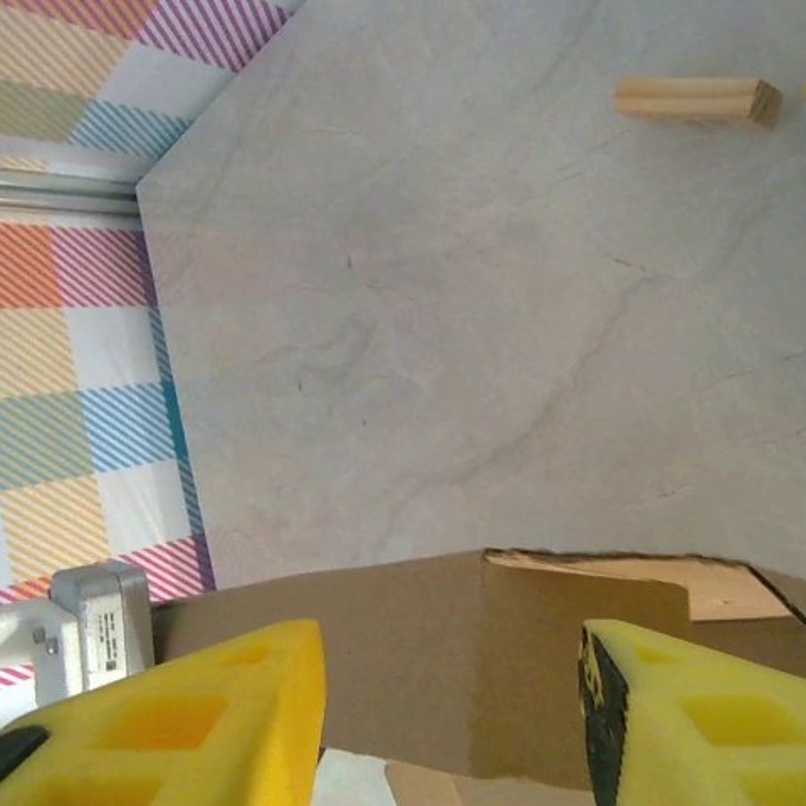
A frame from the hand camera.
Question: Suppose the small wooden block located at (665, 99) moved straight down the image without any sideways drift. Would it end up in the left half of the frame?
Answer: no

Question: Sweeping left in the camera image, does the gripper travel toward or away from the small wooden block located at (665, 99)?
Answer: away from

